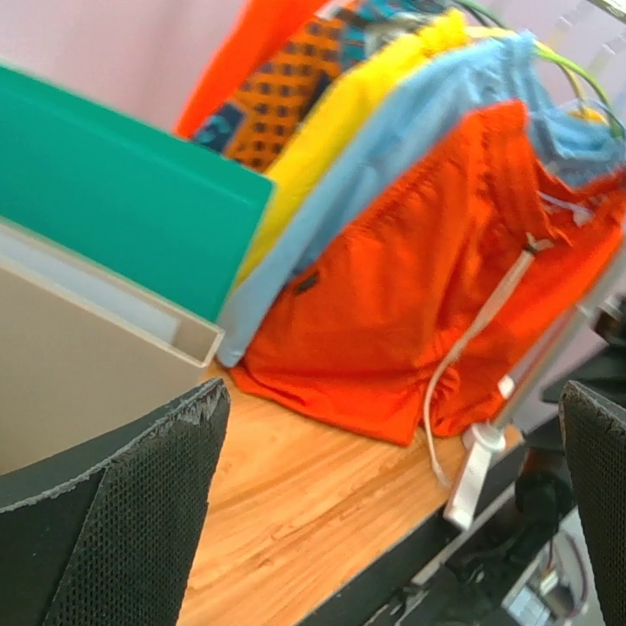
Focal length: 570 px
To reach the horizontal middle of the picture, the white drawstring must slide left.
Centring the orange shorts near [432, 294] horizontally in the photo means moving it to the left.
